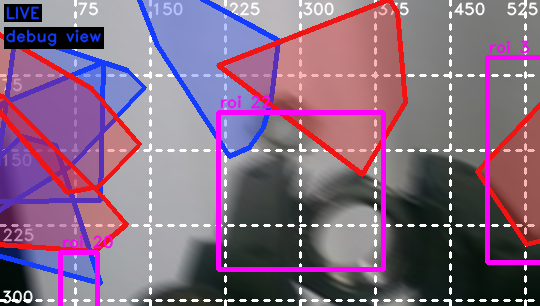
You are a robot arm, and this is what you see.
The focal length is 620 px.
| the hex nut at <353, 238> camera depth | 23.0 cm. |
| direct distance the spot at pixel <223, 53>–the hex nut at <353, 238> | 8.4 cm. |
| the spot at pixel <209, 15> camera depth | 23.3 cm. |
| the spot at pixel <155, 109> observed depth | 23.2 cm. |
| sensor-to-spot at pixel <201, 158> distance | 23.2 cm. |
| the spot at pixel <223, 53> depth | 23.2 cm. |
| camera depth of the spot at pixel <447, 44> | 23.1 cm. |
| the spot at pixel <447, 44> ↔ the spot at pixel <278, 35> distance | 6.3 cm. |
